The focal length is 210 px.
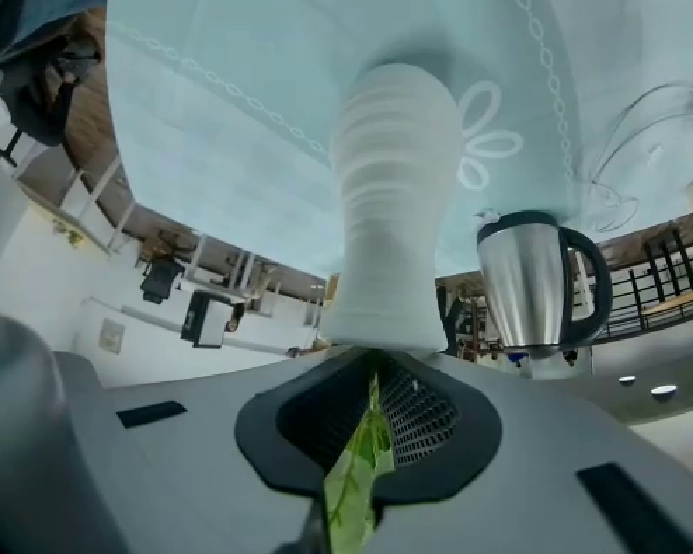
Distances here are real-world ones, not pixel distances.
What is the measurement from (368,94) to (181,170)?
1.173ft

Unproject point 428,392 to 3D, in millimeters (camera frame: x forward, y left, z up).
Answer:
(72, -29, -44)

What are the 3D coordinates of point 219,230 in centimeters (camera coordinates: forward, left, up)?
(50.6, 33.0, 10.9)

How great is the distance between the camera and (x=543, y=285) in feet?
0.739

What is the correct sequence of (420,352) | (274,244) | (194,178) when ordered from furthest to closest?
1. (274,244)
2. (194,178)
3. (420,352)

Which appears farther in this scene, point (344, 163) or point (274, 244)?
point (274, 244)

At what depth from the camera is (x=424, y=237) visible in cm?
10.5

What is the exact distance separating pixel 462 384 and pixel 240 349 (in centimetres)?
517.6

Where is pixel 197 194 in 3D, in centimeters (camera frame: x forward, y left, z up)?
(35.8, 29.9, 15.0)

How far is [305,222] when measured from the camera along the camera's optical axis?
398 mm

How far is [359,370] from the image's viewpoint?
0.100 meters

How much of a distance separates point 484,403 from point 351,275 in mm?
77

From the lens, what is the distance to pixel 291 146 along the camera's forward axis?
224mm

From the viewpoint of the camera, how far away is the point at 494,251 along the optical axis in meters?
0.281

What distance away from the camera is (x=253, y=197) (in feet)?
1.124

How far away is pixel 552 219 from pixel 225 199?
1.869 feet

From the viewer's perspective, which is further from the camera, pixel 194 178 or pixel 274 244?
pixel 274 244

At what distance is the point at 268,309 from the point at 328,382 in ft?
15.797

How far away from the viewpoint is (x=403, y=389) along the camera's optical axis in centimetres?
8.8

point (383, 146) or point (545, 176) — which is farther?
point (545, 176)

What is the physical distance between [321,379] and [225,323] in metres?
2.179

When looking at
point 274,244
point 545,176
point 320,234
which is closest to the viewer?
point 545,176

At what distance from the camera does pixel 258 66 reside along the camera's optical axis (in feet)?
0.431
